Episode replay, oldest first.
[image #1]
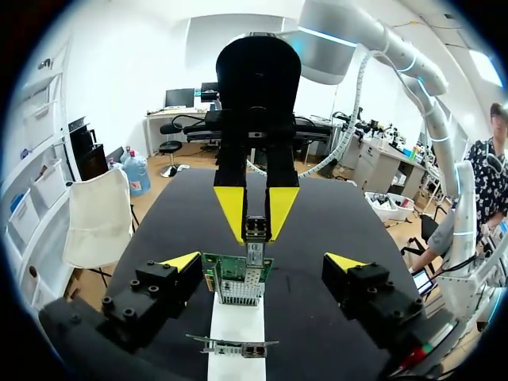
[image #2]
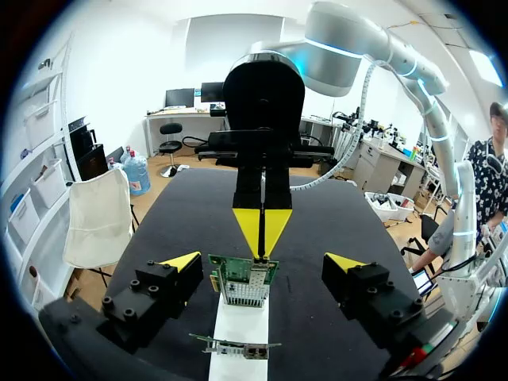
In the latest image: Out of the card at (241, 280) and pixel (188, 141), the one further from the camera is pixel (188, 141).
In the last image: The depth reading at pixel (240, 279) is 0.16 m.
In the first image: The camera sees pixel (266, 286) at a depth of 0.26 m.
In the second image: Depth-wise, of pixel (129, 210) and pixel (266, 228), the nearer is pixel (266, 228).
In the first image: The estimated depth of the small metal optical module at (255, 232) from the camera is 0.11 m.
